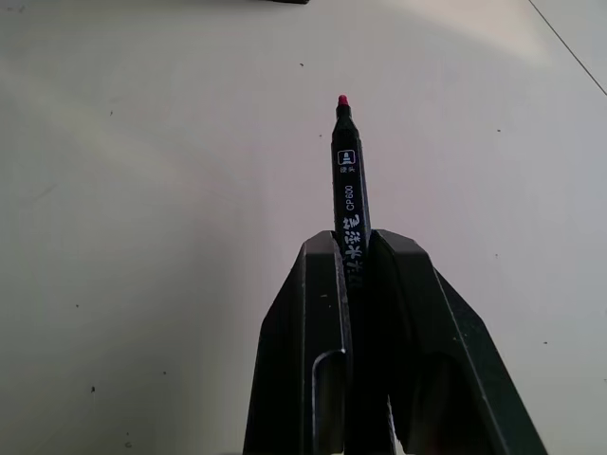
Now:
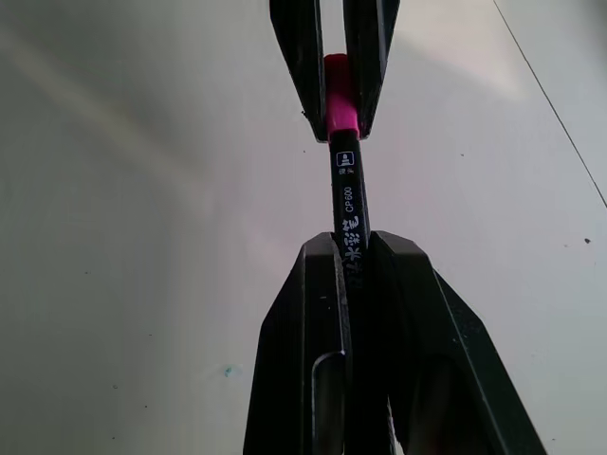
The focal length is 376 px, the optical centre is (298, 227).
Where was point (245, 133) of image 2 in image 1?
[249, 112]
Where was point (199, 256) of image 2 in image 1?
[218, 256]
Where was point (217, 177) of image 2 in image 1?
[225, 165]
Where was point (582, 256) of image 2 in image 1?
out of view
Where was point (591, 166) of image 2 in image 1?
out of view
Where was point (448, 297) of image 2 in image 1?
on the gripper
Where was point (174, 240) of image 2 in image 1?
[187, 241]
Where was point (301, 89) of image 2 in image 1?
moved
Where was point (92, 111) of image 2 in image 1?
[70, 106]
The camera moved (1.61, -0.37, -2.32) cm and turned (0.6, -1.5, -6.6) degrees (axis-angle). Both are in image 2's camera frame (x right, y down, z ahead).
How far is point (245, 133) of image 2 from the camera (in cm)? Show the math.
Match in image 1: (249, 112)
Lens distortion: small
Without the rotation = (249, 112) rotated by (-0.6, 1.5, 6.6) degrees = (272, 112)
Shift in x = 272 - 245 = 27 px
Pixels from centre = 272 - 298 = -26 px
Depth = (focal length * move right - pixels from centre * move ahead) / shift = (376 * 1.61 - (-26) * (-2.32)) / 27 = (605.36 - 60.32) / 27 = 545.04 / 27 = 20.2 cm
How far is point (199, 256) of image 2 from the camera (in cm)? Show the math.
Match in image 1: (218, 256)
Lens distortion: small
Without the rotation = (218, 256) rotated by (-0.6, 1.5, 6.6) degrees = (225, 251)
Shift in x = 225 - 199 = 26 px
Pixels from centre = 225 - 298 = -73 px
Depth = (focal length * move right - pixels from centre * move ahead) / shift = (376 * 1.61 - (-73) * (-2.32)) / 26 = (605.36 - 169.36) / 26 = 436 / 26 = 16.8 cm
